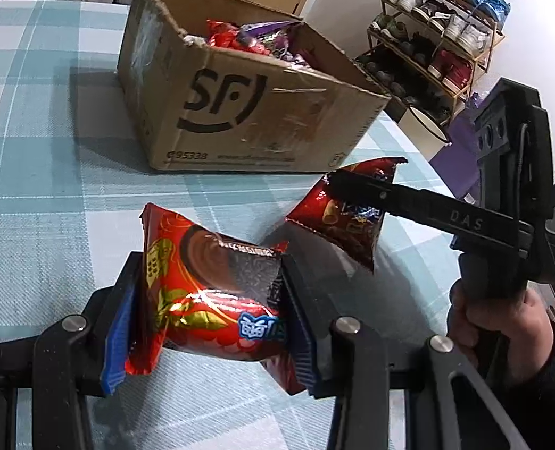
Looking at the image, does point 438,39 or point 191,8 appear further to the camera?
point 438,39

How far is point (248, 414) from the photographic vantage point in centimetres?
17.2

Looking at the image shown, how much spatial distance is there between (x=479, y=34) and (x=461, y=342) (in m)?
1.717

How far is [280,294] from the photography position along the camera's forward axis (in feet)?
0.340

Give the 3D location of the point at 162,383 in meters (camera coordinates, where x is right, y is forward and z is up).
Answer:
(-0.059, 0.160, -0.091)

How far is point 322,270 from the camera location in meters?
0.272

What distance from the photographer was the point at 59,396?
4.7cm

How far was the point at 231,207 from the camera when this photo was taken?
0.871 ft

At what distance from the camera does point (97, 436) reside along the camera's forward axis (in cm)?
12.3

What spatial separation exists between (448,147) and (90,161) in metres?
1.706

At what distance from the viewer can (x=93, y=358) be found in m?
0.064

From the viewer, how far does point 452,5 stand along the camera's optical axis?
4.573 feet

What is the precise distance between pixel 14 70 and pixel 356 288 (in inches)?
15.69

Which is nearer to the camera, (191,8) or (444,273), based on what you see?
(191,8)

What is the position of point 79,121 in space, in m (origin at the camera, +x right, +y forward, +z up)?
(-0.170, 0.237, 0.087)

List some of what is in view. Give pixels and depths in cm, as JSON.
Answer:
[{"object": "cardboard box", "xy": [252, 110], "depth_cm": 21.6}, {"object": "shoe rack", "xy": [438, 25], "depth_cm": 135.6}]

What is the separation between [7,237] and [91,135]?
0.393ft

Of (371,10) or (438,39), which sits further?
(371,10)
